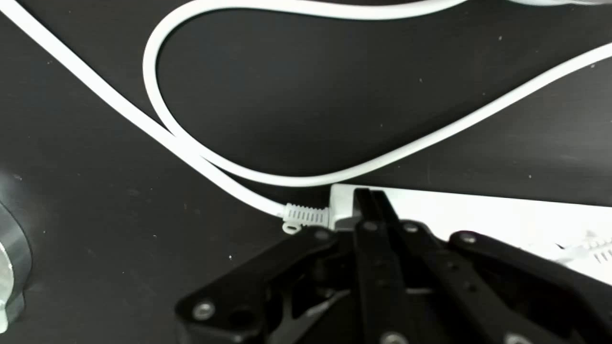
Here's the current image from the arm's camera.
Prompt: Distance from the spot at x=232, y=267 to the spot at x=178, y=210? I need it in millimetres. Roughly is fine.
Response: 64 millimeters.

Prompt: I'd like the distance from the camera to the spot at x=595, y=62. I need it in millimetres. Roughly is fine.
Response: 196 millimeters.

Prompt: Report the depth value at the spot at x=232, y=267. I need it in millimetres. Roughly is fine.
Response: 279 millimeters.

